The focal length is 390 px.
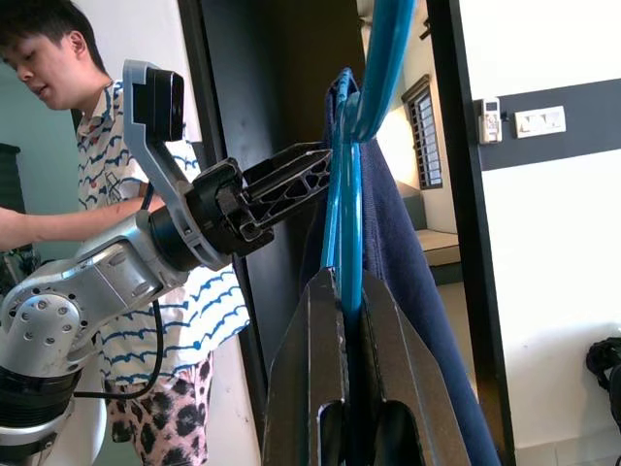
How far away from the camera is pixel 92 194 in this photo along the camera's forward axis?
0.90m

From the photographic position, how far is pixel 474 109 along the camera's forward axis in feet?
3.73

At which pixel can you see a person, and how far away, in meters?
[98, 147], 0.892 meters

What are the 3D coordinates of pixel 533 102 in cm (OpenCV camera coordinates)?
(65.7, -37.1, 115.1)

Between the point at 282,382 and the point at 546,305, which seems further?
the point at 546,305

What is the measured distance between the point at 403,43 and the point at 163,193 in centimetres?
21.9

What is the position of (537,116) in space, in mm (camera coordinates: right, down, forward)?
(671, -332, 1156)

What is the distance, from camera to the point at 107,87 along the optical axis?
91.2 cm

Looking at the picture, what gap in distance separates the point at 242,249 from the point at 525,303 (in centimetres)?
118.5

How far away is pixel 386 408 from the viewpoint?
0.06 metres

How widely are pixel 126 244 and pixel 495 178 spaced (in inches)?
45.32

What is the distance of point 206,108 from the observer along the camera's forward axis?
1106 millimetres

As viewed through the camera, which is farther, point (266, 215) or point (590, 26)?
point (590, 26)

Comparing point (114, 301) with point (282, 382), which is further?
point (114, 301)

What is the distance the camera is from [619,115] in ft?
3.81

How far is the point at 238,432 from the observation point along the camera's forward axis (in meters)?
1.15

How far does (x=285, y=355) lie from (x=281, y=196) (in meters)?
0.17

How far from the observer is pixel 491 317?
118.8cm

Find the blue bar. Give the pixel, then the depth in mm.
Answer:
(350, 195), 88 mm
